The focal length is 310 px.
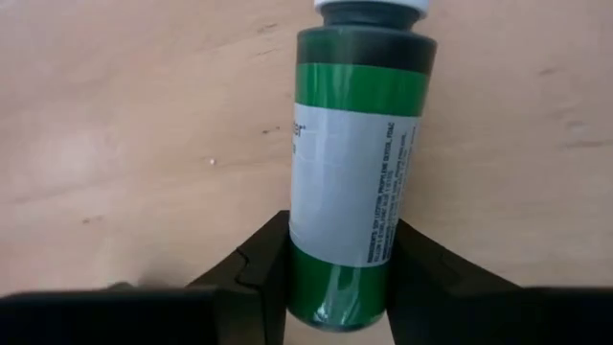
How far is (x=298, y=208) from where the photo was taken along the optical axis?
3.10 inches

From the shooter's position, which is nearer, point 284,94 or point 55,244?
point 284,94

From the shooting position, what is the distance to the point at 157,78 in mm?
118

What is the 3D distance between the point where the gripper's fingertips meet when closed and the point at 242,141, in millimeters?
44

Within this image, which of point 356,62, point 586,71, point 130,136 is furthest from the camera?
point 130,136

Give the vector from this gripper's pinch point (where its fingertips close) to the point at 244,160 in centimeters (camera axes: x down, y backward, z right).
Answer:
(-2.2, -0.4, -3.3)

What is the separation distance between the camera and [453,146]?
0.097 meters

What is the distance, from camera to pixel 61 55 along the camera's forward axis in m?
0.127

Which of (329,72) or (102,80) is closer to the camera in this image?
(329,72)

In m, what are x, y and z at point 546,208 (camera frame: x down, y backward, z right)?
(0.011, -0.093, 0.073)

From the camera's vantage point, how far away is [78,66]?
0.126 metres

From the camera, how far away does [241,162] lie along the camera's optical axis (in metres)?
0.114

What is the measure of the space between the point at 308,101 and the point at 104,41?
0.102 m

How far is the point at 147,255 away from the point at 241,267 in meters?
0.081

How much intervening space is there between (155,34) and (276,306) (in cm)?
10.6

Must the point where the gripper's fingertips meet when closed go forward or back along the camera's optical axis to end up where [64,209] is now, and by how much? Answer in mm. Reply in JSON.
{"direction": "forward", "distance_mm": 25}

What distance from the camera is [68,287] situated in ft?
0.452

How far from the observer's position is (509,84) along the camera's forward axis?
0.092 metres

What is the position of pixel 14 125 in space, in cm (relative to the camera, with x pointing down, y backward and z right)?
(-2.0, -13.6, -12.8)

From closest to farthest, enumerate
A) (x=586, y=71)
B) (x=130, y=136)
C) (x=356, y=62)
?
(x=356, y=62), (x=586, y=71), (x=130, y=136)

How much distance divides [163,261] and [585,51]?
0.158m

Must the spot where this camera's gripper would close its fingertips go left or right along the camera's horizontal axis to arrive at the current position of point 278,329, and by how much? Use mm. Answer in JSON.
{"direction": "left", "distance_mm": 17}

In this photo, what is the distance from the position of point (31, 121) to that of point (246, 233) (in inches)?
4.27

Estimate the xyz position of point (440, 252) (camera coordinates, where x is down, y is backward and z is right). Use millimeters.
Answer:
(19, -73, 32)

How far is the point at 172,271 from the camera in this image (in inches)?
4.91

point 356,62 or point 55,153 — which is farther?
point 55,153

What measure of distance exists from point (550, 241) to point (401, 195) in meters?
0.056
